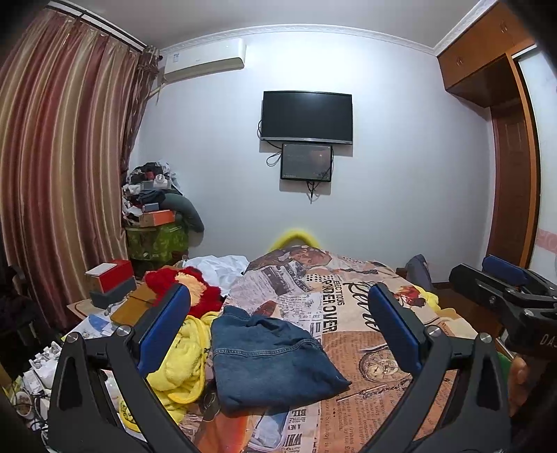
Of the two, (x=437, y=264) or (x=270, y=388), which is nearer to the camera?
(x=270, y=388)

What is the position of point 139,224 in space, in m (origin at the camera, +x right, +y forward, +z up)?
(-1.077, 1.397, -0.002)

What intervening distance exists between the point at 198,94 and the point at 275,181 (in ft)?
3.83

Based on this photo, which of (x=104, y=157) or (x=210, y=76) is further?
(x=210, y=76)

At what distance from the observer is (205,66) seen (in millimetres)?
1533

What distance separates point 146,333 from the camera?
0.219 feet

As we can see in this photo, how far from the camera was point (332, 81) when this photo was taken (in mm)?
1520

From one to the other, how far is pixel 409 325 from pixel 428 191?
6.597 feet

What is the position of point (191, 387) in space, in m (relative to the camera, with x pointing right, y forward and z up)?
(-0.194, 0.339, -0.358)

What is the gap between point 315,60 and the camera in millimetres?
1492

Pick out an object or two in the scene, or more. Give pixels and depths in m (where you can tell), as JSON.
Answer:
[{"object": "newspaper-print bedspread", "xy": [365, 314]}, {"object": "red box", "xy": [111, 275], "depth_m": 0.851}, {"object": "yellow garment", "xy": [185, 362], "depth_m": 0.363}]

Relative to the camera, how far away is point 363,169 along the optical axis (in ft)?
5.39

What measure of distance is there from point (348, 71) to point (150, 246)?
2.23 m

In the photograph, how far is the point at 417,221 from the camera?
1.66 meters

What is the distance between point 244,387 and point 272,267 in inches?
24.93

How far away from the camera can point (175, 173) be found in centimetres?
184.8

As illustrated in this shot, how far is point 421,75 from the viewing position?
136.5 cm

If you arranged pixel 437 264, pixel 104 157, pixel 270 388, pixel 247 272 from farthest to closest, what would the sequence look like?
pixel 437 264 → pixel 104 157 → pixel 247 272 → pixel 270 388
